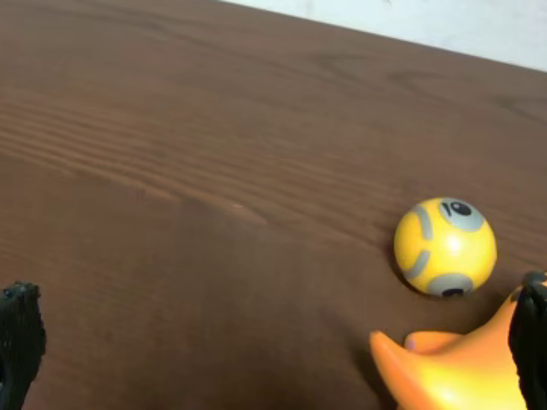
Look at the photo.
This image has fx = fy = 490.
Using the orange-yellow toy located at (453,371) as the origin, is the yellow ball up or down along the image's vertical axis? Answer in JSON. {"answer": "up"}
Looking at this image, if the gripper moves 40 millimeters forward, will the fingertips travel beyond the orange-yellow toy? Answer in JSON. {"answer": false}
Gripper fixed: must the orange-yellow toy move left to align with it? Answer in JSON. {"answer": true}
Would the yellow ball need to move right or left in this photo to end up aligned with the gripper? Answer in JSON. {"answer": "left"}
